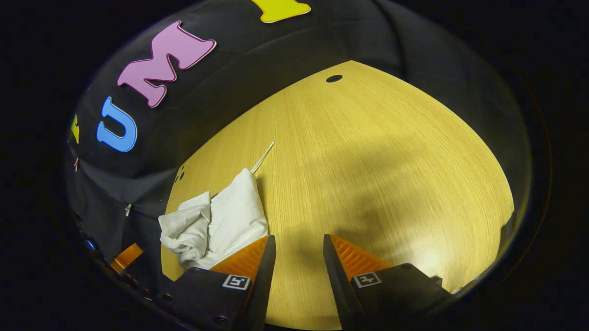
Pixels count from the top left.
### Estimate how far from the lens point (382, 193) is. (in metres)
0.171 m

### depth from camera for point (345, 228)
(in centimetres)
17.3 cm

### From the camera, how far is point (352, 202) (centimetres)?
18.7 cm

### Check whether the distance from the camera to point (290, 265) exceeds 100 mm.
yep

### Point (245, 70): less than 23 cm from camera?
nope

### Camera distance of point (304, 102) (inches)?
16.0 in

